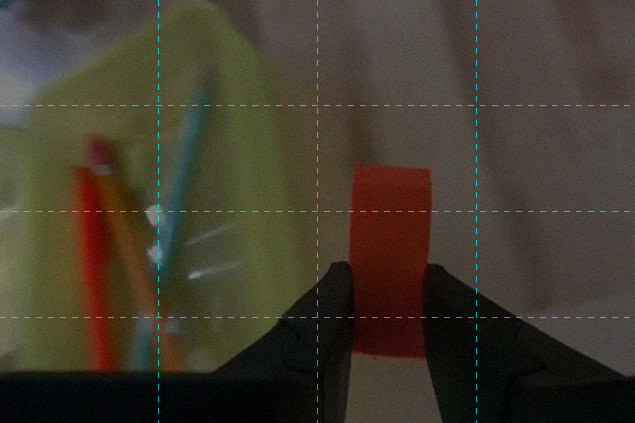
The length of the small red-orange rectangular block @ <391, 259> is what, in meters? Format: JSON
{"estimate_m": 0.044}
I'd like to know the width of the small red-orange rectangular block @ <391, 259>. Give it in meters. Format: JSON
{"estimate_m": 0.017}
